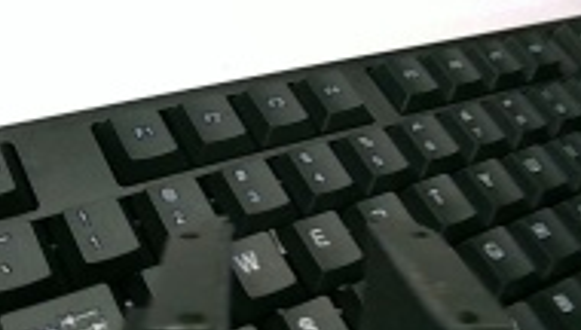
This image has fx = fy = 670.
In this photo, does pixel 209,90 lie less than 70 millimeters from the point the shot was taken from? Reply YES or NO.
NO
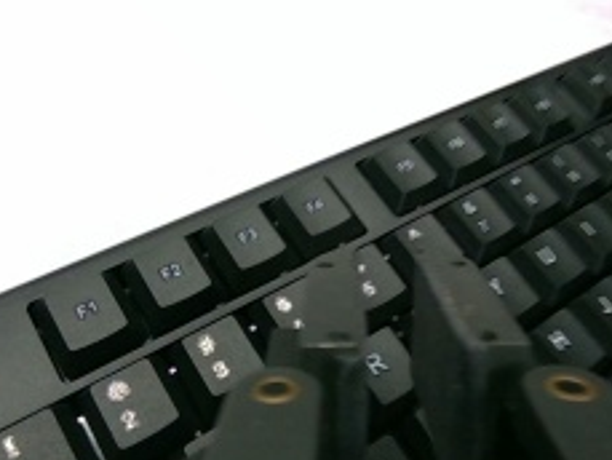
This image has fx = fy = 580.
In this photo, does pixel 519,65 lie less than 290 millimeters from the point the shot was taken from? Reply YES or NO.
YES
